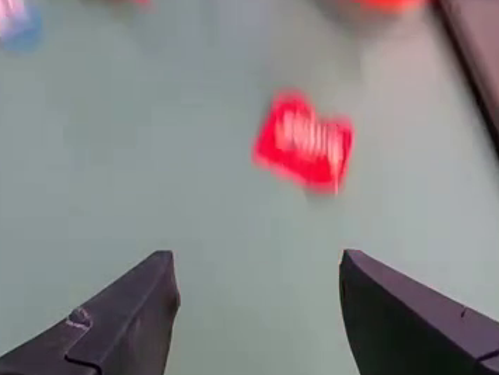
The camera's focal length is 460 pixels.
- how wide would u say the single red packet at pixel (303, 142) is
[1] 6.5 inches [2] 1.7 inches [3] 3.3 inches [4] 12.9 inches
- 3
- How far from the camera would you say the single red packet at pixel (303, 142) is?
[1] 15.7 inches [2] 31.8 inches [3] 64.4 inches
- 1
